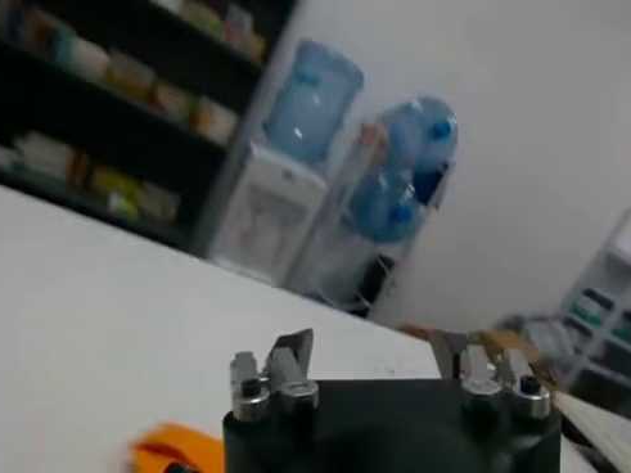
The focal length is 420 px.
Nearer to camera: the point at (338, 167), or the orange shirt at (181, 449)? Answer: The orange shirt at (181, 449)
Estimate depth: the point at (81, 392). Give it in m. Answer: Roughly 0.338 metres
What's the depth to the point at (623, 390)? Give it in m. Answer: Roughly 2.332 metres
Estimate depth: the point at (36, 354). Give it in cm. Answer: Roughly 35.5 centimetres
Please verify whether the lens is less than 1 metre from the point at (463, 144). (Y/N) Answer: N
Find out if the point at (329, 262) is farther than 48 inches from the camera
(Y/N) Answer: Y
